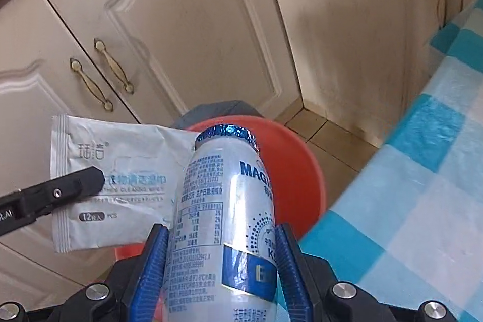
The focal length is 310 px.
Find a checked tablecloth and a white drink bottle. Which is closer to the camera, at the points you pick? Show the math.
Checked tablecloth: at (475, 223), depth ≈ 12.5 cm
White drink bottle: at (223, 244), depth ≈ 9.7 cm
Depths: 9.7 < 12.5
Answer: white drink bottle
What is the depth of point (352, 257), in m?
0.144
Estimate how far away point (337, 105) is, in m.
0.777
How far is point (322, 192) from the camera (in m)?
0.253
